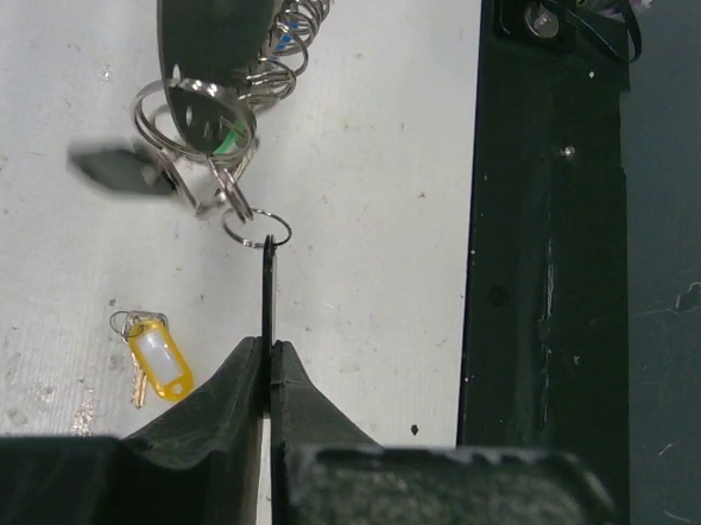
Input: If the yellow-tagged key located at (158, 356) were moved to the opposite side of the gripper, would it then be to the left of the gripper from the camera's view?
Output: No.
Input: Sharing only one half of the picture, left or right, which half would mostly leave out the black base bar located at (535, 238)?
Output: Left.
Input: Taking max over x of the image's centre point and the yellow-tagged key located at (158, 356), which would be picked, the object or the centre?
Output: The centre.
Input: Scanning the photo bottom row first and moving up, which gets encountered earlier, the yellow-tagged key located at (158, 356) or the black base bar located at (535, 238)?
Output: The yellow-tagged key.
